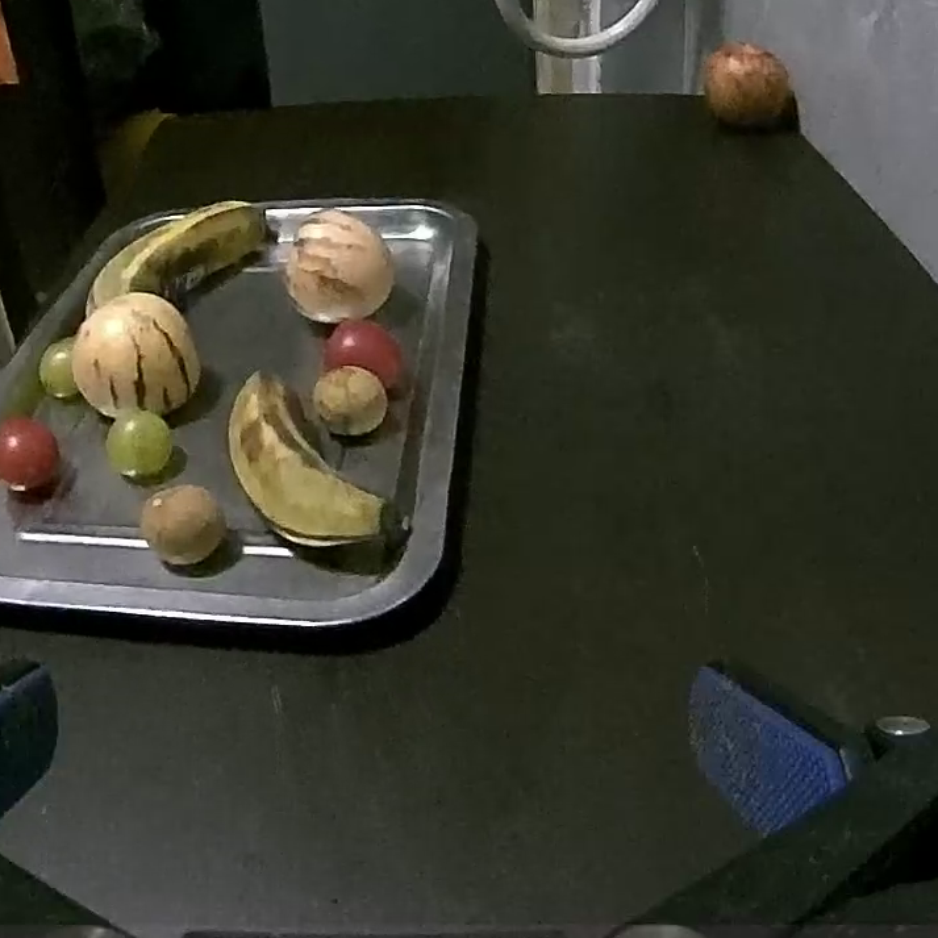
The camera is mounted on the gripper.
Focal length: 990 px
Which way does the small brown fruit at (745,80) need to move relative to the camera to reach the metal tray at (66,549), farther or closer?
=> closer
In the photo, is the small brown fruit at (745,80) further right or further left than the green grape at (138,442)?
=> right
In this wrist-camera shot, is the small brown fruit at (745,80) to the right or the left of the metal tray at (66,549)?
=> right
